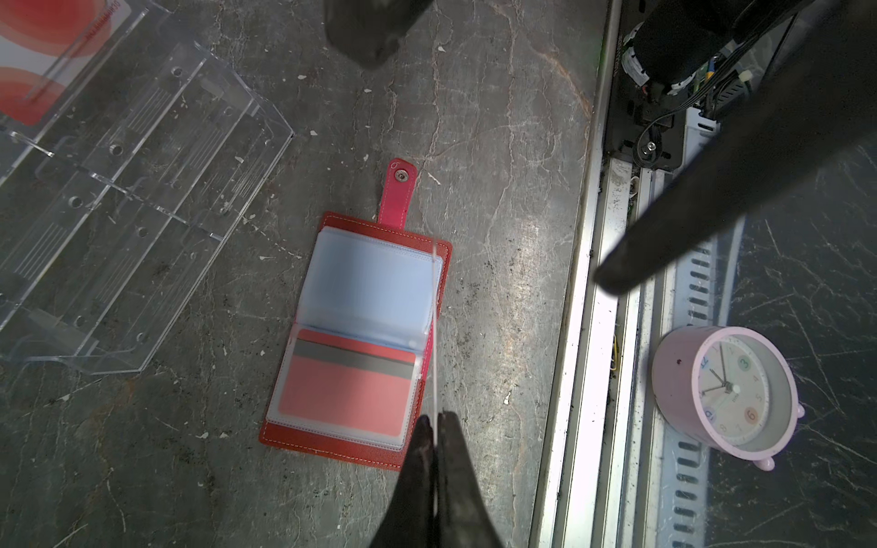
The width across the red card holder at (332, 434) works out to 0.101 m.
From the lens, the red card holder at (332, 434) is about 0.210 m away.
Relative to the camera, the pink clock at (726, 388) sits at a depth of 0.225 m.
